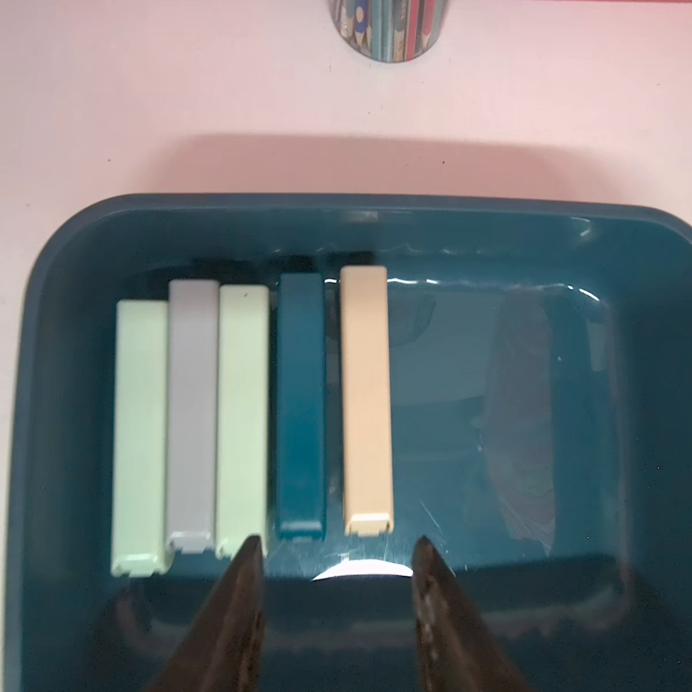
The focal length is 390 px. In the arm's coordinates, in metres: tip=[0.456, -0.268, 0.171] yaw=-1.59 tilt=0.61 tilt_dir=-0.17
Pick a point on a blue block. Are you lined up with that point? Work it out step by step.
Blue block: at (301, 407)
Spot straight below the gripper: (308, 467)
Error right in the image ~ -0.005 m
Error up in the image ~ 0.031 m
Image right, in the arm's axes = (cos(yaw), sin(yaw)) = (cos(-1.59), sin(-1.59)) = (-0.019, -1.000)
Image up, in the arm's axes = (-sin(yaw), cos(yaw)) = (1.000, -0.019)
Move = error right * image right + error up * image up = -0.005 * (-0.019, -1.000) + 0.031 * (1.000, -0.019) = (0.031, 0.004) m
Goal = tip + move = (0.456, -0.268) + (0.031, 0.004) = (0.487, -0.264) m
Distance to move = sqrt(0.031**2 + 0.004**2) = 0.031 m
Lined up (within 0.02 m)? 0.031 >= 0.02, so no
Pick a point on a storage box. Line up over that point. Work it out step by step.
Storage box: at (377, 203)
Spot straight below the gripper: (308, 467)
Error right in the image ~ 0.032 m
Error up in the image ~ 0.127 m
Image right, in the arm's axes = (cos(yaw), sin(yaw)) = (cos(-1.59), sin(-1.59)) = (-0.019, -1.000)
Image up, in the arm's axes = (-sin(yaw), cos(yaw)) = (1.000, -0.019)
Move = error right * image right + error up * image up = 0.032 * (-0.019, -1.000) + 0.127 * (1.000, -0.019) = (0.126, -0.034) m
Goal = tip + move = (0.456, -0.268) + (0.126, -0.034) = (0.582, -0.302) m
Distance to move = sqrt(0.126**2 + (-0.034)**2) = 0.131 m
Lined up already (within 0.02 m)? 0.131 >= 0.02, so no
